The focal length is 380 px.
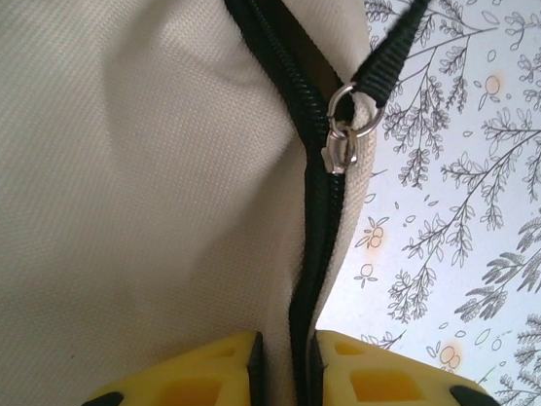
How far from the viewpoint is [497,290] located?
186 mm

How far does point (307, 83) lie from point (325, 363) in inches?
2.31

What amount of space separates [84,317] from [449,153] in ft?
0.52

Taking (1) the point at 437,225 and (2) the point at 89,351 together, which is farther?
(1) the point at 437,225

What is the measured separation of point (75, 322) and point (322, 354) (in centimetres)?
5.8

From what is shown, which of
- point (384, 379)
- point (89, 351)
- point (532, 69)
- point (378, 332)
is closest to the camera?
point (384, 379)

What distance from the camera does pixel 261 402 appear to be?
82 mm

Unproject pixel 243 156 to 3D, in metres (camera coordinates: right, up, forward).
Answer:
(-0.006, 0.011, 0.092)

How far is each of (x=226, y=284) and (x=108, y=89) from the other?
5.5 cm

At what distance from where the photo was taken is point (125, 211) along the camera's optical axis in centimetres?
9.2

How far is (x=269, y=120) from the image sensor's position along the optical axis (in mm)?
91

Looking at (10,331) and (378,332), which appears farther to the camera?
(378,332)

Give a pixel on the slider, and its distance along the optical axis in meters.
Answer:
[340, 153], 0.079 meters

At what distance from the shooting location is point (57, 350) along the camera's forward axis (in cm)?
8.9

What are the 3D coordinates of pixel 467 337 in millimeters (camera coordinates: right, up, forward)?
(96, -66, 181)

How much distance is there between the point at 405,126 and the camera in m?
0.16

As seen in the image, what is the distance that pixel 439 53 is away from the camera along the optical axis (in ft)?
0.55

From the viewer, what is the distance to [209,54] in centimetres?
8.9
